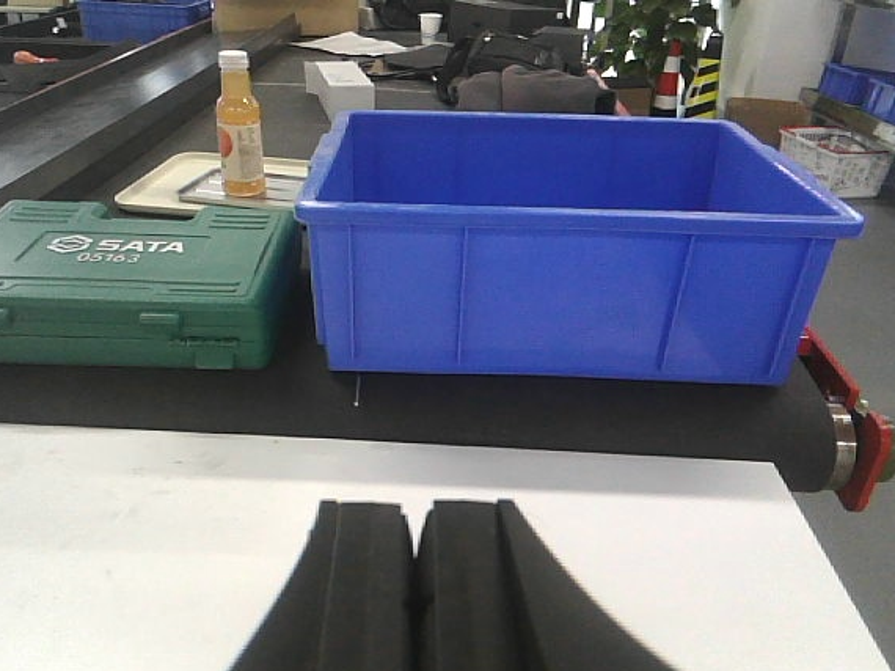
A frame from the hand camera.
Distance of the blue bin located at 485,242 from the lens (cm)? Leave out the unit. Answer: 66.0
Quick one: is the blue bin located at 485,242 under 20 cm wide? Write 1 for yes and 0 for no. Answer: 0
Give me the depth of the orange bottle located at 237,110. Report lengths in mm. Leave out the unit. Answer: 1086
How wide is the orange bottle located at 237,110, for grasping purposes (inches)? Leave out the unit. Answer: 2.3
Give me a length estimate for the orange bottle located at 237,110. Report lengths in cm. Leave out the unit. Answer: 19.6
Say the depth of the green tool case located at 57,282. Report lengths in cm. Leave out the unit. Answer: 73.0
